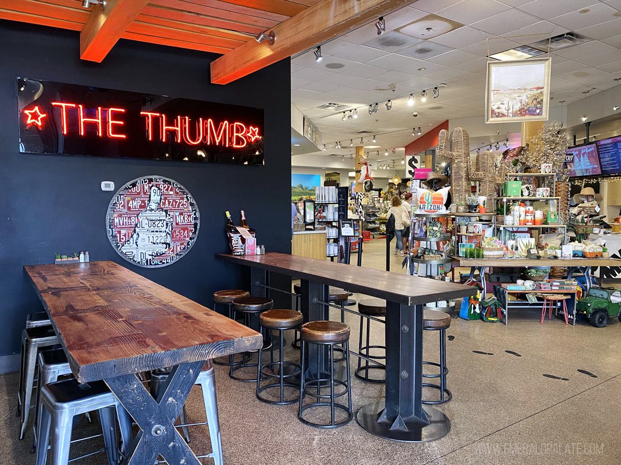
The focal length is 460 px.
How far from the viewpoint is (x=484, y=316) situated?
558 centimetres

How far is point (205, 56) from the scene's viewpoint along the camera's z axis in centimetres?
464

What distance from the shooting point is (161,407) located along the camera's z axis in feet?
5.90

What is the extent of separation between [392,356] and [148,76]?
3.42 metres

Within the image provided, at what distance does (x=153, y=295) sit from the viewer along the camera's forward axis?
2.57 meters

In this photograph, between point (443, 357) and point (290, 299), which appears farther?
point (290, 299)

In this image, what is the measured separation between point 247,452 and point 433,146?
1127 centimetres

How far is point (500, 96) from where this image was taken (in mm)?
4988

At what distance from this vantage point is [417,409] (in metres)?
2.88

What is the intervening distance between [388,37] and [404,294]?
422 centimetres

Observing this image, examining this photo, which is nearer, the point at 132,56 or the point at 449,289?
the point at 449,289

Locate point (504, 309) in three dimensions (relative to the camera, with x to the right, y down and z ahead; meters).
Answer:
(2.35, 0.94, 5.53)

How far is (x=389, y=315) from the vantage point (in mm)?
2898

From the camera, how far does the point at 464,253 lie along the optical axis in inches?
222

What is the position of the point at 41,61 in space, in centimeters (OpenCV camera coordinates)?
(-228, -146, 387)

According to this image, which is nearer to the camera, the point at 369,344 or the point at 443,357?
the point at 443,357

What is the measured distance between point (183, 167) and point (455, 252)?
3527 millimetres

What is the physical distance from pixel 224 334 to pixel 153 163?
9.93ft

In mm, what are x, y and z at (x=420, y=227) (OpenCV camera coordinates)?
(1456, -72, 6027)

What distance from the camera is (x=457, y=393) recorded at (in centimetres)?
339

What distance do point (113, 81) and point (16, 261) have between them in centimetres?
180

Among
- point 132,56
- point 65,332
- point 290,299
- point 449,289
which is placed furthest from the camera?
point 290,299

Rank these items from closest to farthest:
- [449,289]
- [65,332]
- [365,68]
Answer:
[65,332] → [449,289] → [365,68]
